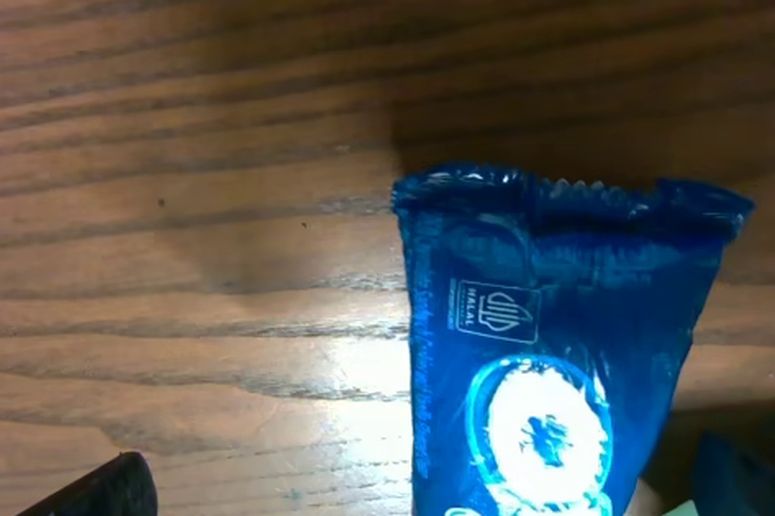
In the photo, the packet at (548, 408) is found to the right of the gripper.
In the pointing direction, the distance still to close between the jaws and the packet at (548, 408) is 0.010m.
